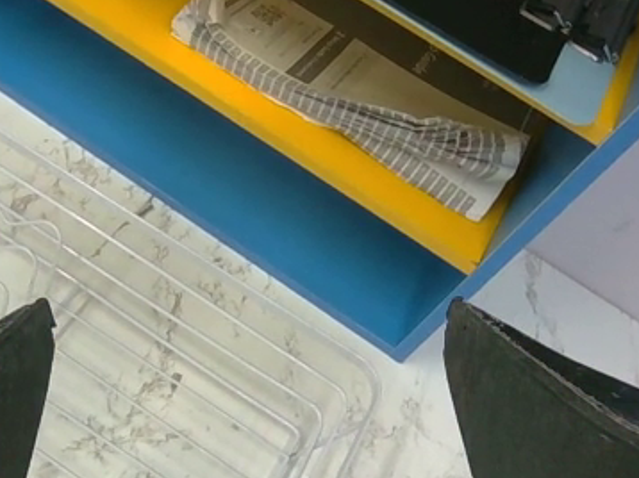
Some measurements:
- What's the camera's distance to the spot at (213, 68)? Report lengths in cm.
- About 48.4 centimetres from the camera.
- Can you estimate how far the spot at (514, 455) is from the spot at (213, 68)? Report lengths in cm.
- ~41.4 centimetres
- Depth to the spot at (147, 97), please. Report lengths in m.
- It's roughly 0.625 metres from the lens.
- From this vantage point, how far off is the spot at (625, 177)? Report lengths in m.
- 0.603 metres.
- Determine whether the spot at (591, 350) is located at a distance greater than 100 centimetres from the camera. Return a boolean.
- false
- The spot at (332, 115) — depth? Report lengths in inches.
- It's 18.7 inches away.
